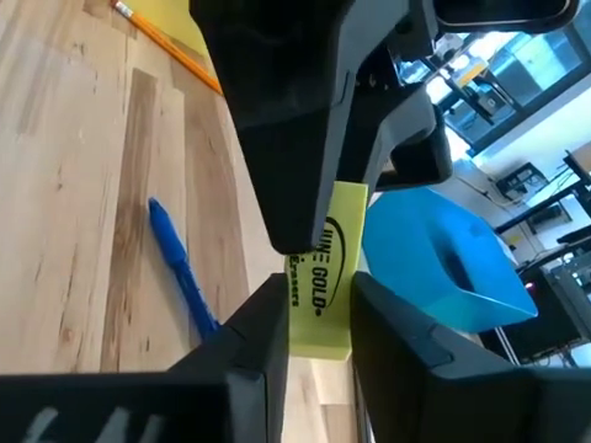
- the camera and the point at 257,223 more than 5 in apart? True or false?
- true
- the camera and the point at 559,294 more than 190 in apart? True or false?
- false
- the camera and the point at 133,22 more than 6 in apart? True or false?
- true
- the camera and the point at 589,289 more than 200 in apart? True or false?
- false
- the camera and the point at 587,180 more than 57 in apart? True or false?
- true
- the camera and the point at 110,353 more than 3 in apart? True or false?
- true
